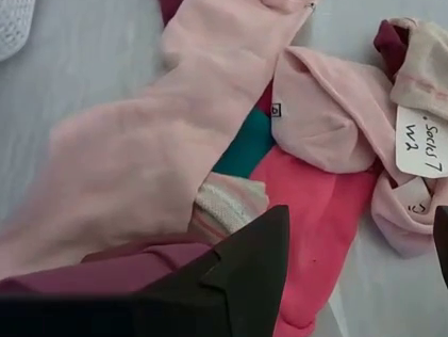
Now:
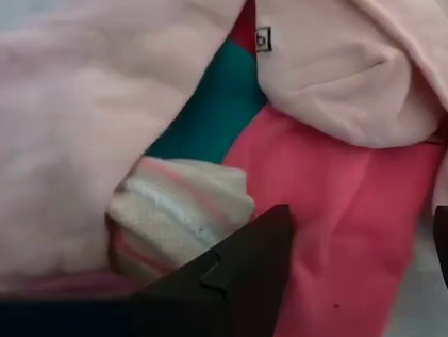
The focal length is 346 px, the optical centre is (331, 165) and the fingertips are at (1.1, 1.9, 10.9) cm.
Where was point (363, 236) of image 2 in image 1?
[330, 223]
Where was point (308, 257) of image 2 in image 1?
[298, 233]
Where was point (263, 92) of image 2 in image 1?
[274, 140]
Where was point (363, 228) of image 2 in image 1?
[331, 218]
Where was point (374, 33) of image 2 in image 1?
[337, 110]
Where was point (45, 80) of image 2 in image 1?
[156, 126]
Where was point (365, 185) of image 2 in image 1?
[333, 193]
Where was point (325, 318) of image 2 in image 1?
[308, 267]
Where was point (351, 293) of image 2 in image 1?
[322, 254]
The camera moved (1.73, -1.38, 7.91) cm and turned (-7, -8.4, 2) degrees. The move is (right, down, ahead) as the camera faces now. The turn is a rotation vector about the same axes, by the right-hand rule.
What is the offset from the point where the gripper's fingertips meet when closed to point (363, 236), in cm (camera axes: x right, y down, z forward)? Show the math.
Match in image 1: (330, 223)
Lens distortion: small
Corrected for the turn = (330, 223) rotated by (7, 8.4, -2) degrees = (382, 180)
Disparity in y = 180 − 236 = -56 px
Pixels from centre = 180 − 165 = 15 px
Depth = (focal length × move down − pixels from centre × move ahead) ÷ disparity = (346 × (-1.38) − 15 × 7.91) ÷ (-56) = (-477.48 − 118.65) ÷ (-56) = -596.13 ÷ (-56) = 10.6 cm
Right of the camera = (x − centre x) × depth ÷ focal length = (363 − 331) × 10.6 ÷ 346 = 1.0 cm
Down from the camera = (y − centre y) × depth ÷ focal length = (236 − 165) × 10.6 ÷ 346 = 2.2 cm
From the fingertips = (right, down, depth) − fingertips = (1.0, 2.2, 10.6) − (1.1, 1.9, 10.9) = (-0.1, 0.3, -0.3) cm
Between the fingers? yes
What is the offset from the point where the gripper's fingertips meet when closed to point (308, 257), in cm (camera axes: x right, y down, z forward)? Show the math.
Match in image 1: (298, 233)
Lens distortion: small
Corrected for the turn = (298, 233) rotated by (7, 8.4, -2) degrees = (351, 190)
Disparity in y = 190 − 257 = -67 px
Pixels from centre = 190 − 165 = 25 px
Depth = (focal length × move down − pixels from centre × move ahead) ÷ disparity = (346 × (-1.38) − 25 × 7.91) ÷ (-67) = (-477.48 − 197.75) ÷ (-67) = -675.23 ÷ (-67) = 10.1 cm
Right of the camera = (x − centre x) × depth ÷ focal length = (308 − 331) × 10.1 ÷ 346 = -0.7 cm
Down from the camera = (y − centre y) × depth ÷ focal length = (257 − 165) × 10.1 ÷ 346 = 2.7 cm
From the fingertips = (right, down, depth) − fingertips = (-0.7, 2.7, 10.1) − (1.1, 1.9, 10.9) = (-1.8, 0.8, -0.8) cm
Between the fingers? yes
